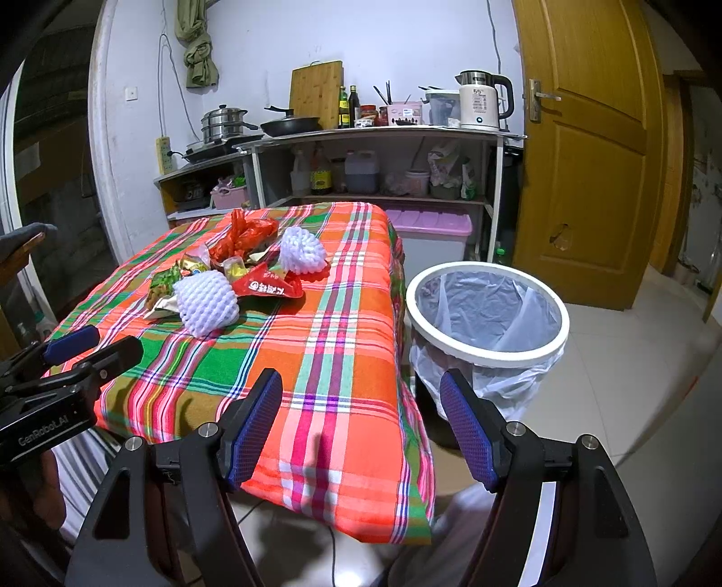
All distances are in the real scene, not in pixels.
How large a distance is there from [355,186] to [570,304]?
1239 mm

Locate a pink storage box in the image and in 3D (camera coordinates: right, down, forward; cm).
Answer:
(433, 226), at (30.2, -31.2, 106.9)

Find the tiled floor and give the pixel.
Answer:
[632,384]

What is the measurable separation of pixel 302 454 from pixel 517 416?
0.282m

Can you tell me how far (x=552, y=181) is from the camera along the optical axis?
0.849 meters

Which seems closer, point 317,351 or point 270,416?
point 270,416

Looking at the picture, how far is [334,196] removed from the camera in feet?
4.408

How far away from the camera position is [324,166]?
51.32 inches

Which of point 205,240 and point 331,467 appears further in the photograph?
point 205,240

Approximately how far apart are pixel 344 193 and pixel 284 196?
0.325 metres

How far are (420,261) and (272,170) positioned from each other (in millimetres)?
839

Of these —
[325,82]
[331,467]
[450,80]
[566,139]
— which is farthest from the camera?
[325,82]

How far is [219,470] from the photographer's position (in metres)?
0.061

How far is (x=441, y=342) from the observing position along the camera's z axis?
0.300 meters

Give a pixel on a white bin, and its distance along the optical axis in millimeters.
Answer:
(488,312), 482 millimeters

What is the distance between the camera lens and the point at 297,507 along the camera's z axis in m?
0.150

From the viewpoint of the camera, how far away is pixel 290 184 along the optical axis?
1380 millimetres

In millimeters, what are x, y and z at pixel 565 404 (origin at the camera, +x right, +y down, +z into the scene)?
(663, 324, 668)

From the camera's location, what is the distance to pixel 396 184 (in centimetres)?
124.3

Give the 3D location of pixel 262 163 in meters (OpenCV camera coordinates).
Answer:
(-0.447, -0.649, 1.114)
